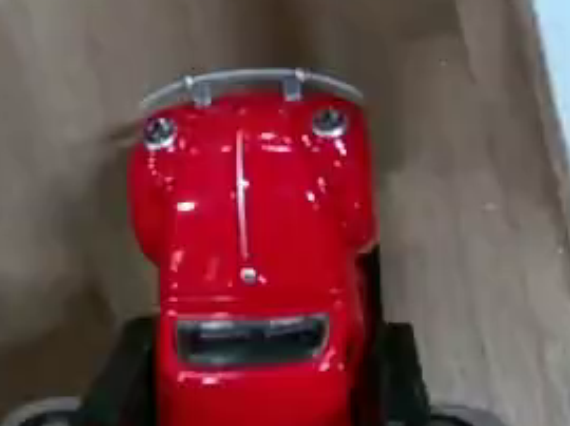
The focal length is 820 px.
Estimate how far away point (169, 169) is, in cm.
13.9
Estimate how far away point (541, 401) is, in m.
0.169
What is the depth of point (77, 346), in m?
0.181
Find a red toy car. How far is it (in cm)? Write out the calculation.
Pixel: (250, 173)
Edge pixels: (156, 339), (375, 321)
Apparent size = √((375 - 156)² + (339 - 321)²) = 220 px
Real size ≈ 3.6 cm
Distance = focal length · real size / apparent size = 820 · 3.6 / 220 = 13.4 cm
